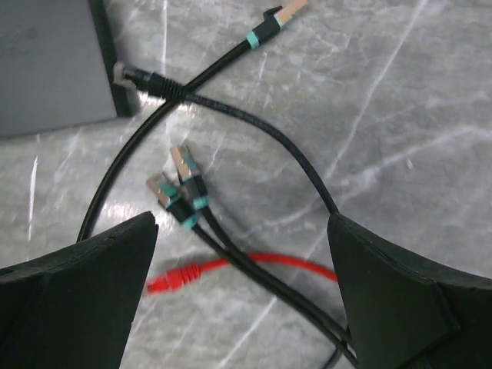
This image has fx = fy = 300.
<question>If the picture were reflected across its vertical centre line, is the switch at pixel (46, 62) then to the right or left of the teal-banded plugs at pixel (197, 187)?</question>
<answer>right</answer>
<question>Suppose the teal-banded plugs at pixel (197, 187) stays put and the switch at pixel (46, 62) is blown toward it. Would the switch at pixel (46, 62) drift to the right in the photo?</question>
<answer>yes</answer>
